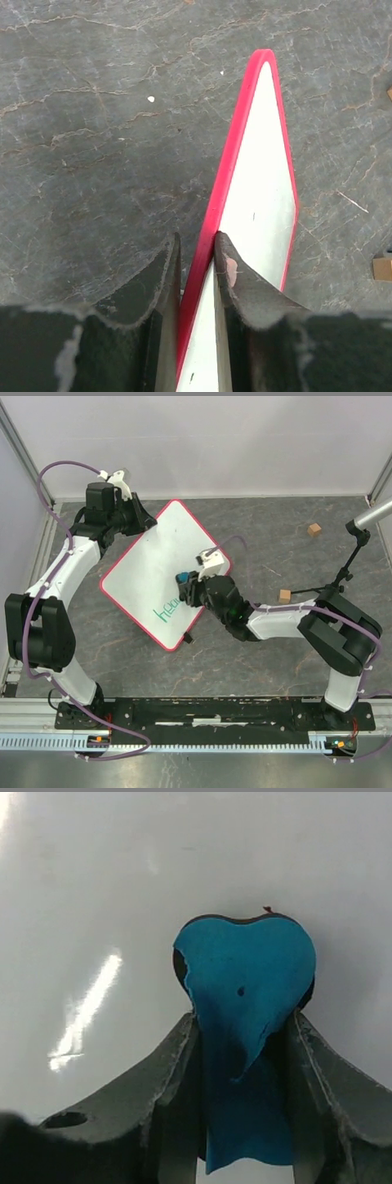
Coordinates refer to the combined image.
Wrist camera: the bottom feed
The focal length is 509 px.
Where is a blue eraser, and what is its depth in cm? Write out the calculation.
Position in the image: (246, 977)
Opposite edges: (241, 920), (265, 1161)
Apparent size = √((265 - 241)² + (1161 - 920)²) = 242 px
True size ≈ 6.3 cm
Depth = focal length · true size / apparent size = 509 · 6.3 / 242 = 13.3 cm
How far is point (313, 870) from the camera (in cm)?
15.1
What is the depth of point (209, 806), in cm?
14.6
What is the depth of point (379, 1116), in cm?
7.6
